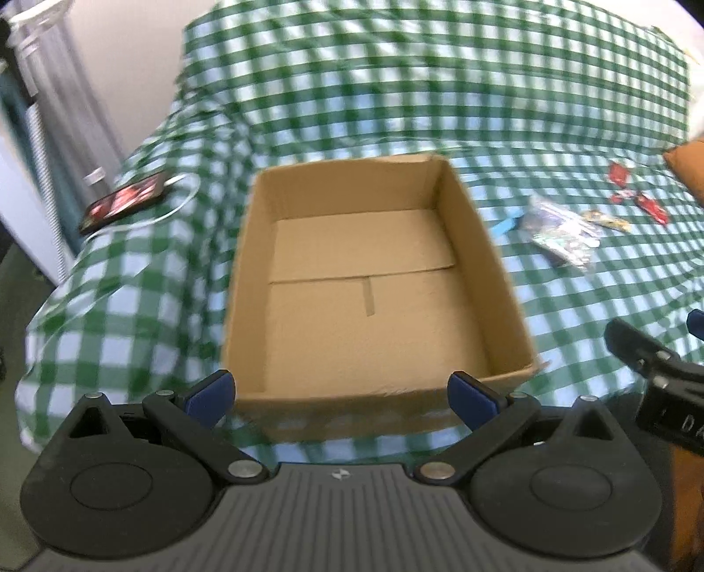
- the cardboard box at pixel (370, 281) to the dark phone at pixel (124, 202) dist (cm): 35.6
- range to the cardboard box at pixel (370, 281) (cm): 42.8
- distance from camera to the spot at (383, 469) (cm): 6.0
